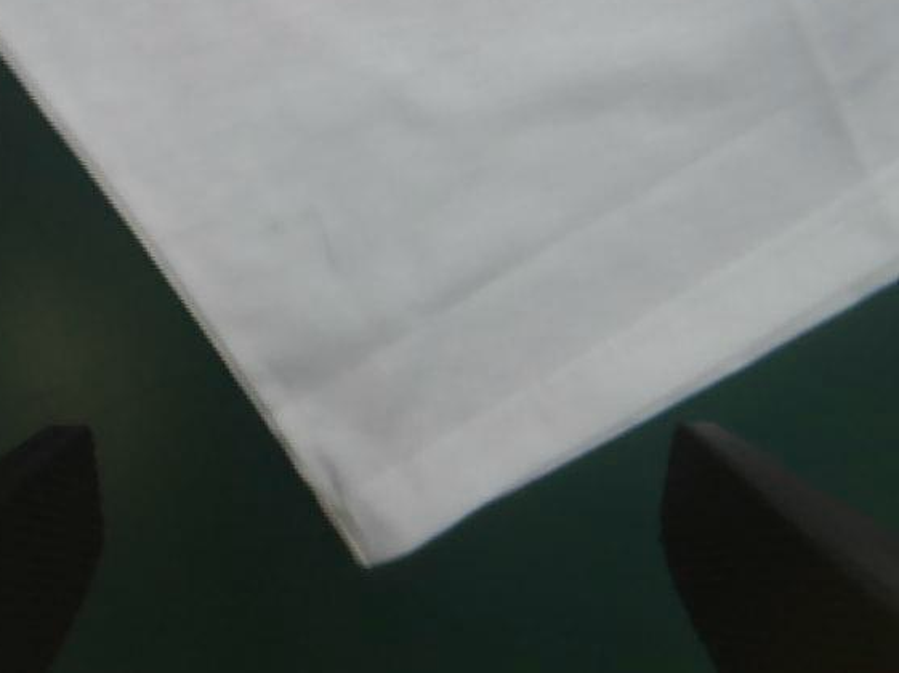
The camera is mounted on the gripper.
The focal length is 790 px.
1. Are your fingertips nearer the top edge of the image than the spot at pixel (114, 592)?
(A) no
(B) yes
B
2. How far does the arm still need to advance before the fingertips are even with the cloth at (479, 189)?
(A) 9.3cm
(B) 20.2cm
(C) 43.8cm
A
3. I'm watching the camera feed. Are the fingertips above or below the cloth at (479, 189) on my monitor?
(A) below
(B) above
A
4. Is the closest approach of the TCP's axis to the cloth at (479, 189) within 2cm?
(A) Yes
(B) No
B
